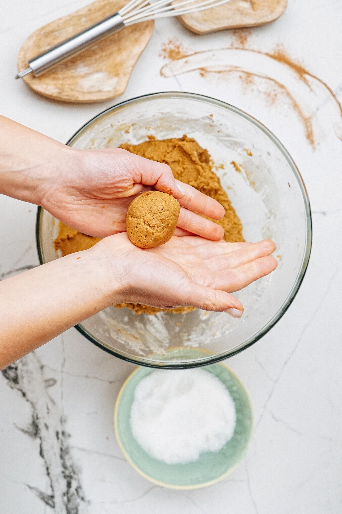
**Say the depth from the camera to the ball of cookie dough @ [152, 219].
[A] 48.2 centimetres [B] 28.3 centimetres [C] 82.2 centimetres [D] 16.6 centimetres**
[A]

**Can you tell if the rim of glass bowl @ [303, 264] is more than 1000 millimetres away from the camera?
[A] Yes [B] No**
[B]

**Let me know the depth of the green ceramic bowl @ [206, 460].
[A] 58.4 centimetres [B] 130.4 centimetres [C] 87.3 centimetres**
[A]

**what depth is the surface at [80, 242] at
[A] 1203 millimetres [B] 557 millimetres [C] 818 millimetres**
[B]

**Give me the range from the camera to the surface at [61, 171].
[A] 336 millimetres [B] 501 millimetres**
[B]

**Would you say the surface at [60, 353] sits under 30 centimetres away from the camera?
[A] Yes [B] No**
[B]

